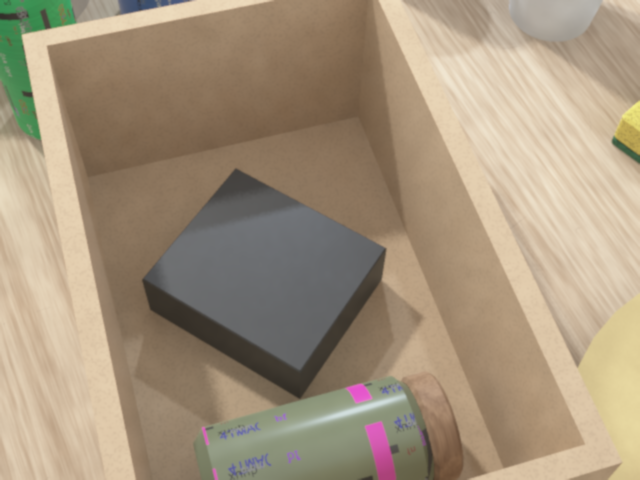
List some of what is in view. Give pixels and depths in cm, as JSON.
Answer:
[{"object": "jar", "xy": [341, 436], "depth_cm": 44.9}]

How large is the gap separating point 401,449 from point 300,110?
24.3 cm

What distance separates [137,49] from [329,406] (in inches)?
8.62

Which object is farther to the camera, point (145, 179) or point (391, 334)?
point (145, 179)

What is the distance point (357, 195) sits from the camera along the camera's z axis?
0.595 m

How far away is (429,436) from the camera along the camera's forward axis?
45.7 centimetres

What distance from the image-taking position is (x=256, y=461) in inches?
17.39

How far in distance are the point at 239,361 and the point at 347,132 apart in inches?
6.93

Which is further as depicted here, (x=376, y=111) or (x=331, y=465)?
(x=376, y=111)

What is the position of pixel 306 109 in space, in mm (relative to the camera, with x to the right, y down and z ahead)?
(-9, -83, 607)

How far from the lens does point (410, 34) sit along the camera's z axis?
1.669 feet

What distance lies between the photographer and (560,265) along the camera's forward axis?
0.575 meters

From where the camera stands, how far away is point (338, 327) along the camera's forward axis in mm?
521

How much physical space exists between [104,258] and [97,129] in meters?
0.076

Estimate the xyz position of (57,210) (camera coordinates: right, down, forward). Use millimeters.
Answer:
(-122, -14, 445)

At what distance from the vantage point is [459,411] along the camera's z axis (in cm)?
52.1

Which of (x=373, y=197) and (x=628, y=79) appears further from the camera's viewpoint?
(x=628, y=79)

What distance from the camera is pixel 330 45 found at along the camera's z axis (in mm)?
564
